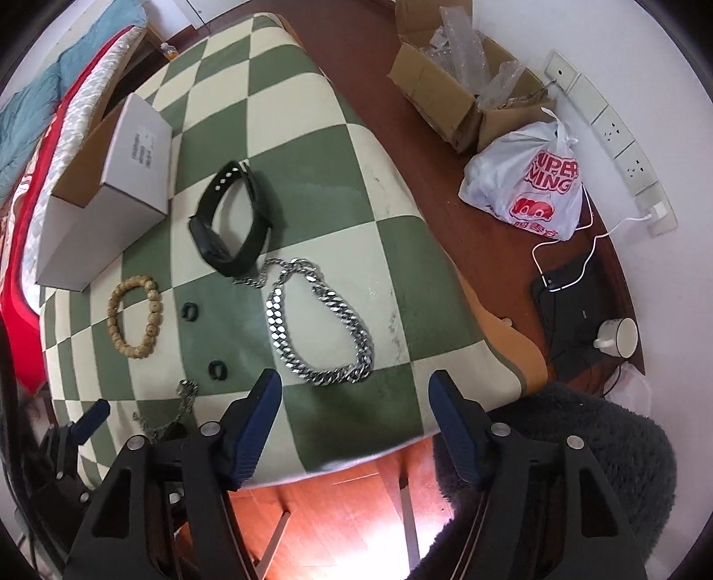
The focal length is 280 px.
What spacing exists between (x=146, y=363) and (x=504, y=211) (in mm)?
605

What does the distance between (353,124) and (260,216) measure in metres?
0.091

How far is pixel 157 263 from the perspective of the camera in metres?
0.172

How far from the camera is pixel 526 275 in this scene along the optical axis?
20.64 inches

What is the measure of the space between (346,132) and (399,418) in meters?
0.178

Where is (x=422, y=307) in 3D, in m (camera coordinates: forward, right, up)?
(0.140, 0.035, -0.002)

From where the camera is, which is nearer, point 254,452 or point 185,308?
point 254,452

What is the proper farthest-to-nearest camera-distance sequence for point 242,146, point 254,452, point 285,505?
point 285,505 > point 242,146 > point 254,452

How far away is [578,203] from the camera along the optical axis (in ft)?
1.304

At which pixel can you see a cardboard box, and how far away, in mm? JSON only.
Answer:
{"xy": [460, 93], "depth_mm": 396}

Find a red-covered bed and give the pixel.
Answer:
(27, 179)

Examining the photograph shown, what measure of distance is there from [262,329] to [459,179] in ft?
1.963

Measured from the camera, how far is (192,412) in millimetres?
156

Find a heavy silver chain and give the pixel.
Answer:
(321, 330)

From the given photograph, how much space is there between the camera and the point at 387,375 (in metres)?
0.140

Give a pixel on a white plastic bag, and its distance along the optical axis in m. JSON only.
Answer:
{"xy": [530, 188], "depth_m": 0.401}

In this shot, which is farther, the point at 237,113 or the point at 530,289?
the point at 530,289

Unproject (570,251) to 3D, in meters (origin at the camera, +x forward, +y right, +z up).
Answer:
(0.505, 0.523, 0.125)

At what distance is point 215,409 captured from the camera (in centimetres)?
15.4

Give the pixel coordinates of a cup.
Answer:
(620, 335)

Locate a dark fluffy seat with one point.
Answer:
(633,468)

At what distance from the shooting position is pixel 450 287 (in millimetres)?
144

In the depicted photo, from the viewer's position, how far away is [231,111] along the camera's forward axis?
0.581 feet
